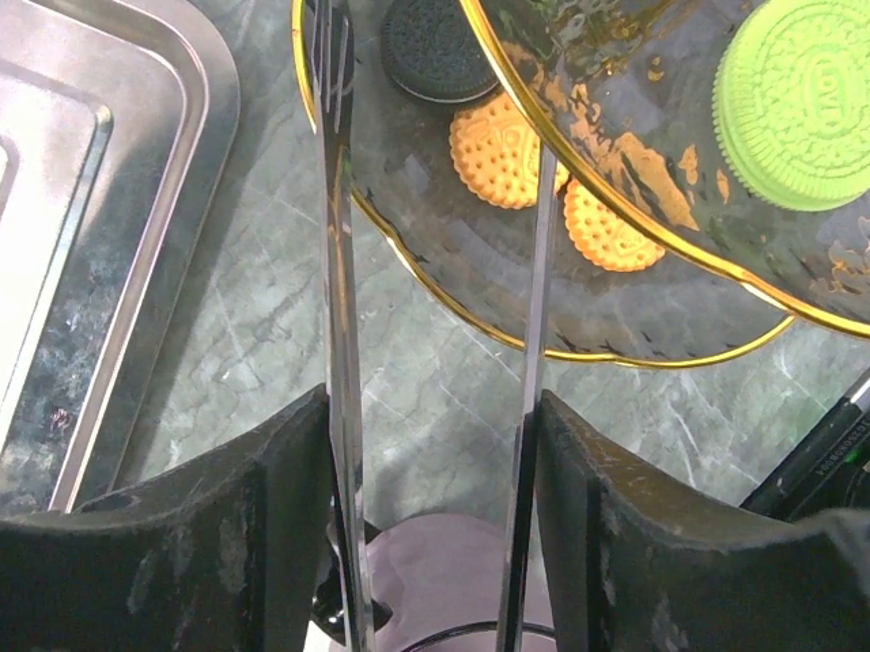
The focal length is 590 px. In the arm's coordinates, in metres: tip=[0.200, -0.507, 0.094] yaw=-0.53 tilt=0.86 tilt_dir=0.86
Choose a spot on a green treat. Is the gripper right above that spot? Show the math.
Green treat: at (819, 87)
Going straight down, the gripper lands at: (401, 365)
Error right in the picture ≈ 0.071 m
Error up in the picture ≈ 0.068 m
Picture right, in the arm's axes = (cos(yaw), sin(yaw)) = (cos(-0.53), sin(-0.53)) = (0.863, -0.506)
Picture up, in the arm's axes = (-sin(yaw), cos(yaw)) = (0.506, 0.863)
Move = error right · picture right + error up · picture up = 0.071 · (0.863, -0.506) + 0.068 · (0.506, 0.863) = (0.096, 0.023) m
New position = tip + move = (0.200, -0.507) + (0.096, 0.023) = (0.296, -0.484) m
Length of the move = √(0.096² + 0.023²) = 0.099 m
Lined up (within 0.02 m)? 0.099 ≥ 0.02, so no
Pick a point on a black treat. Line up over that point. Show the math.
Black treat: at (434, 61)
Going straight down, the gripper lands at: (401, 365)
Error right in the picture ≈ 0.008 m
Error up in the picture ≈ 0.109 m
Picture right, in the arm's axes = (cos(yaw), sin(yaw)) = (cos(-0.53), sin(-0.53)) = (0.863, -0.506)
Picture up, in the arm's axes = (-sin(yaw), cos(yaw)) = (0.506, 0.863)
Move = error right · picture right + error up · picture up = 0.008 · (0.863, -0.506) + 0.109 · (0.506, 0.863) = (0.062, 0.090) m
New position = tip + move = (0.200, -0.507) + (0.062, 0.090) = (0.262, -0.417) m
Length of the move = √(0.062² + 0.090²) = 0.109 m
Already lined up (within 0.02 m)? 0.109 ≥ 0.02, so no
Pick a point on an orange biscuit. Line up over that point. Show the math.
Orange biscuit: at (495, 141)
Going straight down, the gripper lands at: (401, 365)
Error right in the picture ≈ 0.033 m
Error up in the picture ≈ 0.084 m
Picture right, in the arm's axes = (cos(yaw), sin(yaw)) = (cos(-0.53), sin(-0.53)) = (0.863, -0.506)
Picture up, in the arm's axes = (-sin(yaw), cos(yaw)) = (0.506, 0.863)
Move = error right · picture right + error up · picture up = 0.033 · (0.863, -0.506) + 0.084 · (0.506, 0.863) = (0.071, 0.056) m
New position = tip + move = (0.200, -0.507) + (0.071, 0.056) = (0.271, -0.451) m
Length of the move = √(0.071² + 0.056²) = 0.090 m
Already lined up (within 0.02 m)? 0.090 ≥ 0.02, so no
